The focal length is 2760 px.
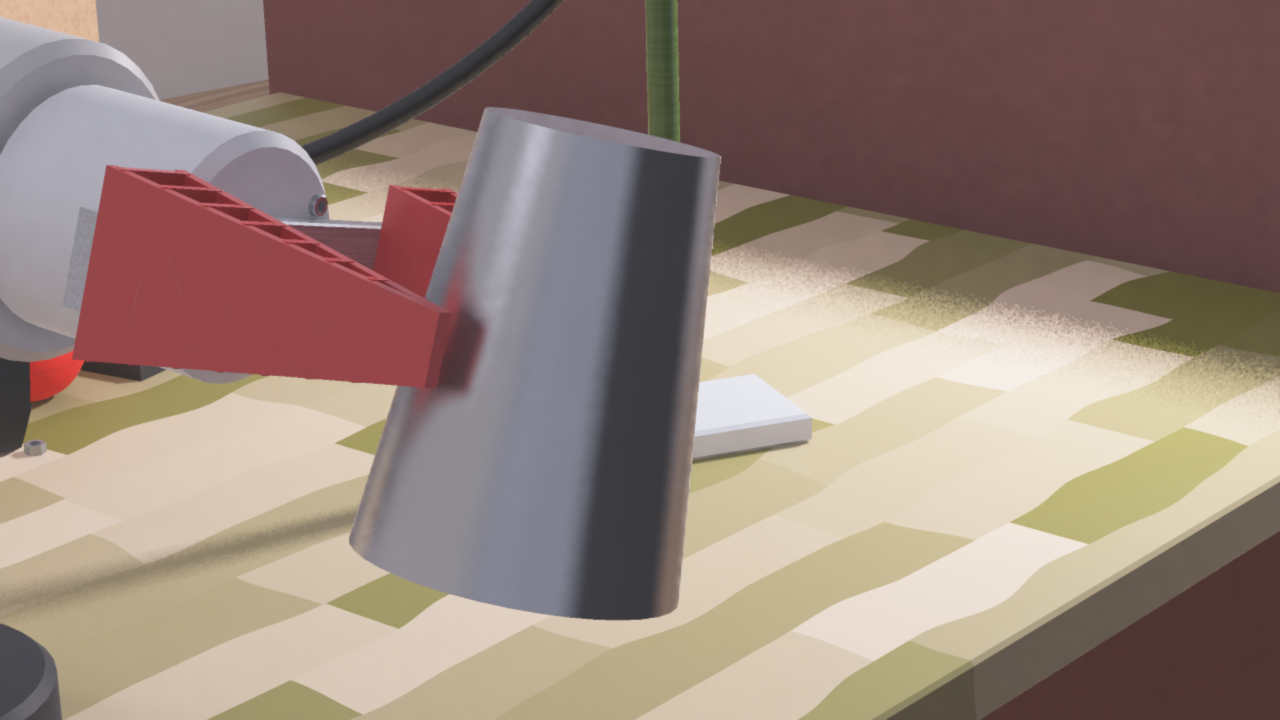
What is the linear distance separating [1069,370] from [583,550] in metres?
0.98

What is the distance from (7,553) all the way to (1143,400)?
1.883ft

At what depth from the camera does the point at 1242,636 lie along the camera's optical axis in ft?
5.45

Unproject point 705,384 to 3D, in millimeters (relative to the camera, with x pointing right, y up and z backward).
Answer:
(34, -13, -1413)

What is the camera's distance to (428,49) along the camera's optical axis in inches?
78.26

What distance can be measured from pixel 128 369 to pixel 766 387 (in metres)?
0.35

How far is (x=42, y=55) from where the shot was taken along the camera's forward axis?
23.50 inches

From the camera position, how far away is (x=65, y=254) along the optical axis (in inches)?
22.68

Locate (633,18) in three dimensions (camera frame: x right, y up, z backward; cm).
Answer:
(-0.4, 22.9, -185.0)

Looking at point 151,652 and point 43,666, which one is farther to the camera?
point 151,652

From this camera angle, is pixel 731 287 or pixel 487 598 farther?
pixel 731 287

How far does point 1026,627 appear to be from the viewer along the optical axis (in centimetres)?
116.1

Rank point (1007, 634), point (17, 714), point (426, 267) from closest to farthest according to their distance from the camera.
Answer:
point (426, 267), point (17, 714), point (1007, 634)

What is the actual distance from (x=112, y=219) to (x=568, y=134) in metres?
0.09

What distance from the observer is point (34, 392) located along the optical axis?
143.8 centimetres

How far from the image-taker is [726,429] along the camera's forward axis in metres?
1.35

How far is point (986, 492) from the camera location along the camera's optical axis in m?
1.30
